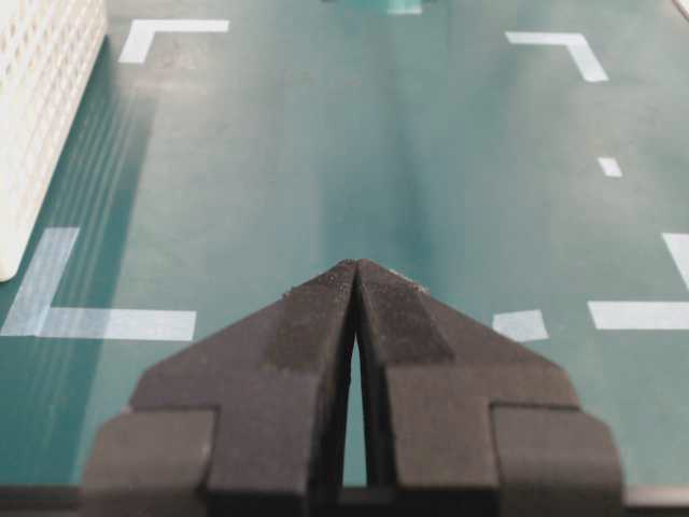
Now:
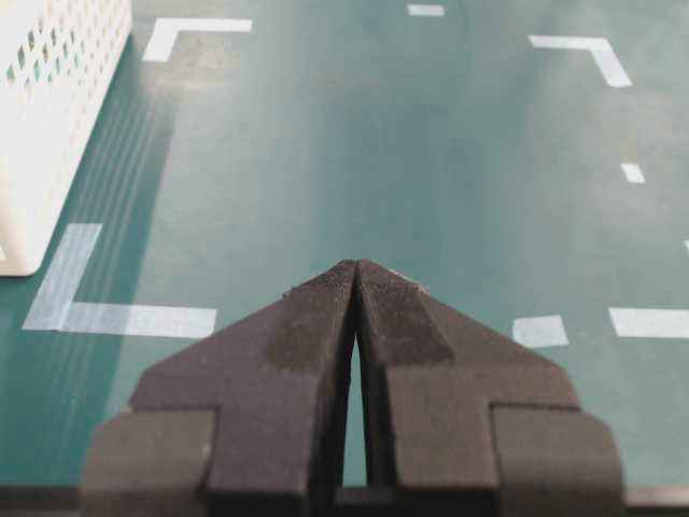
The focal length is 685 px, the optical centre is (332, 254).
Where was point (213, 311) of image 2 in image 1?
[193, 314]
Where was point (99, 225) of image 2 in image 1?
[77, 228]
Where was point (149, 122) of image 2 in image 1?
[125, 124]
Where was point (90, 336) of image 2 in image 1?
[69, 341]
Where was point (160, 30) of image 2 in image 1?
[136, 32]
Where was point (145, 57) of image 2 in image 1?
[122, 59]
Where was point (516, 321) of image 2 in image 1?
[497, 316]
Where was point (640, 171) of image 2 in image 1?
[616, 165]
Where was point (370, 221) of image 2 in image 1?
[350, 219]
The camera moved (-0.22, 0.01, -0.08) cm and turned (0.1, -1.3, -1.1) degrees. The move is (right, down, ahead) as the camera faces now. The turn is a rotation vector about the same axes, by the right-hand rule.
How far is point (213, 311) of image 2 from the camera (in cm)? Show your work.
Same point in image 1: (193, 314)
Lens distortion: small
Without the rotation = (193, 314) rotated by (-0.1, 1.3, 1.1) degrees = (208, 312)
Shift in x = 208 - 213 = -5 px, too small to triangulate
Estimated depth ≈ 34.8 cm
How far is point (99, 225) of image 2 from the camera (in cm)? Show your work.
Same point in image 1: (77, 228)
Lens distortion: small
Without the rotation = (77, 228) rotated by (-0.1, 1.3, 1.1) degrees = (95, 225)
Shift in x = 95 - 99 = -4 px, too small to triangulate
Estimated depth ≈ 38.9 cm
